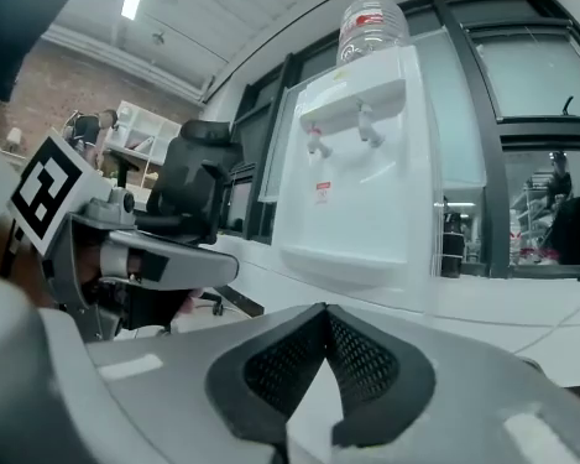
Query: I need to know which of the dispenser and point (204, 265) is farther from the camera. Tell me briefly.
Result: The dispenser, it's more distant.
